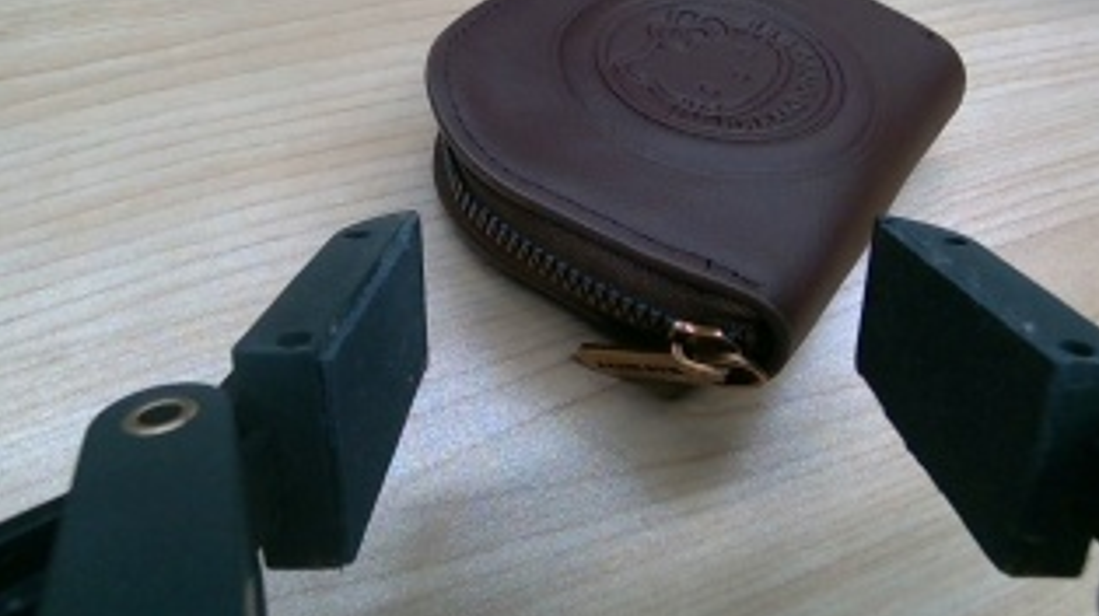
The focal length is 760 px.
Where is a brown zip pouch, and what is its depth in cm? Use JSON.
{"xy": [694, 110], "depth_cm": 13.7}
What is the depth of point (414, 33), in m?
0.191
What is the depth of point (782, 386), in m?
0.140
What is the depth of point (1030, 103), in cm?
19.9
